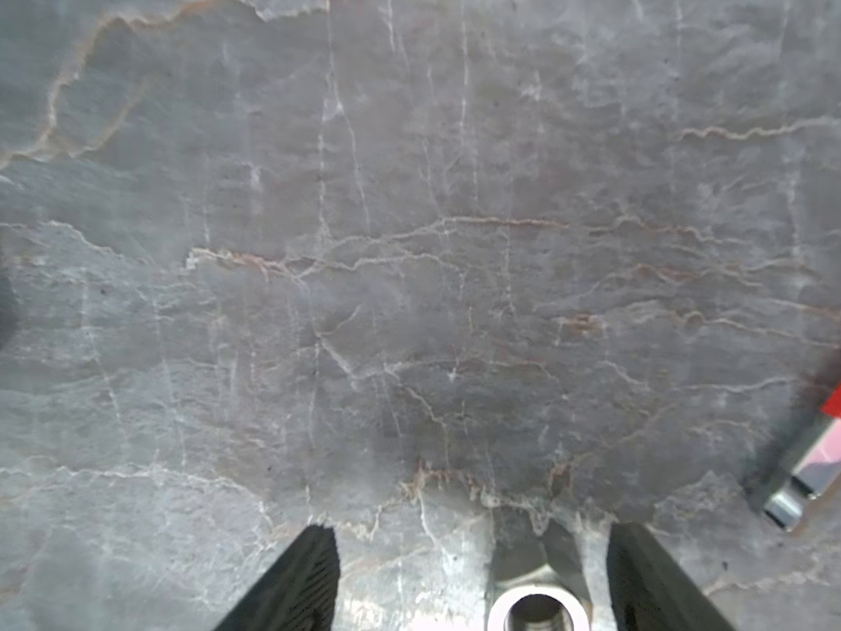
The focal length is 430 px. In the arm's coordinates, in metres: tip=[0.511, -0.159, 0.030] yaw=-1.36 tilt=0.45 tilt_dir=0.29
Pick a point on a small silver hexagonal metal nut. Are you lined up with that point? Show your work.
Small silver hexagonal metal nut: pixel (539, 630)
Going straight down, the gripper lands at: (465, 524)
Error right in the picture ≈ 0.018 m
Error up in the picture ≈ -0.021 m
Picture right, in the arm's axes = (cos(yaw), sin(yaw)) = (cos(-1.36), sin(-1.36)) = (0.209, -0.978)
Picture up, in the arm's axes = (-sin(yaw), cos(yaw)) = (0.978, 0.209)
Move = error right × picture right + error up × picture up = 0.018 × (0.209, -0.978) + (-0.021) × (0.978, 0.209) = (-0.017, -0.022) m
Target = tip + move = (0.511, -0.159) + (-0.017, -0.022) = (0.494, -0.181) m
Distance to move = √((-0.017)² + (-0.022)²) = 0.028 m
Lined up (within 0.02 m)? 0.028 ≥ 0.02, so no
